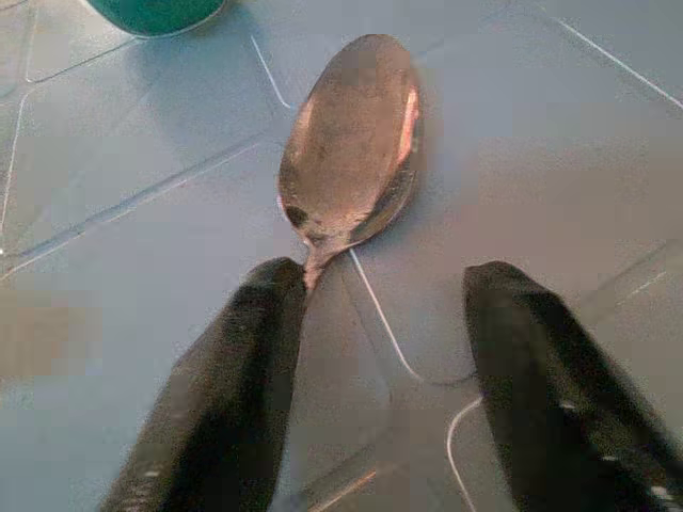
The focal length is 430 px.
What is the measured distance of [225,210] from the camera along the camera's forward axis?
0.448 ft

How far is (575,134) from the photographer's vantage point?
0.427ft

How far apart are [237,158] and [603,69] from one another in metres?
0.13

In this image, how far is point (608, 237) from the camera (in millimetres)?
110

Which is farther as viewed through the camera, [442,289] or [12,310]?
[12,310]

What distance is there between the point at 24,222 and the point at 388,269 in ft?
0.44

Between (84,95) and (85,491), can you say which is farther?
(84,95)

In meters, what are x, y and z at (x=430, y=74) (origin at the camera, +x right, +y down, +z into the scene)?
(0.032, -0.062, 0.151)

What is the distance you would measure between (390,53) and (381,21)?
0.04 meters

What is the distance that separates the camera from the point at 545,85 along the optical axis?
0.14 metres

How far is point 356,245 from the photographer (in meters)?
0.12

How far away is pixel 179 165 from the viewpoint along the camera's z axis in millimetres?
154

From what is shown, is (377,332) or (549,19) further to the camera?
(549,19)

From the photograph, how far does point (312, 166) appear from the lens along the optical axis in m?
0.12

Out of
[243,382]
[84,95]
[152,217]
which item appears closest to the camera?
[243,382]

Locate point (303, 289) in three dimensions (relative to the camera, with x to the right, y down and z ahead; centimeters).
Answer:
(-1.0, 1.0, 10.8)

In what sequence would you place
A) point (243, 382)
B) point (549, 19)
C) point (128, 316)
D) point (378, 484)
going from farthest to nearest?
point (549, 19) → point (128, 316) → point (378, 484) → point (243, 382)

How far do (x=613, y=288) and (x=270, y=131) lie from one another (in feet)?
0.38

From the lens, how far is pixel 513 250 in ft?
0.37

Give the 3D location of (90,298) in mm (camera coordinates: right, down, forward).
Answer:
(-75, 15, 128)

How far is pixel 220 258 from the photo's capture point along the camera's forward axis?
4.95 inches

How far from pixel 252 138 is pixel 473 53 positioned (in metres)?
0.09

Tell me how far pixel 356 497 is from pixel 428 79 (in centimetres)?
13.0
